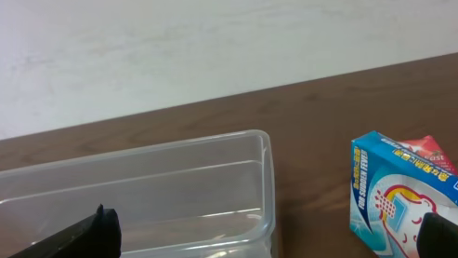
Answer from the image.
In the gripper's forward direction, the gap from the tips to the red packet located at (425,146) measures 0.220 m.
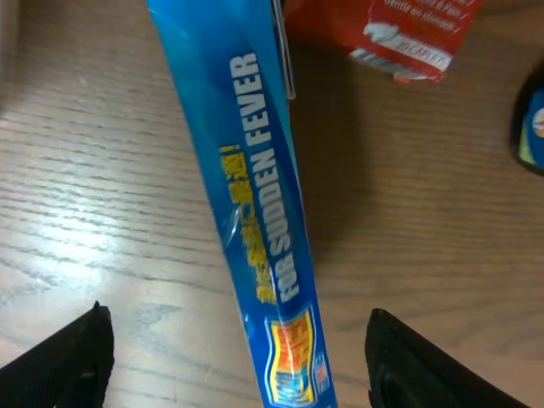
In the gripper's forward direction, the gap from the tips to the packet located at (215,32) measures 0.007 m.
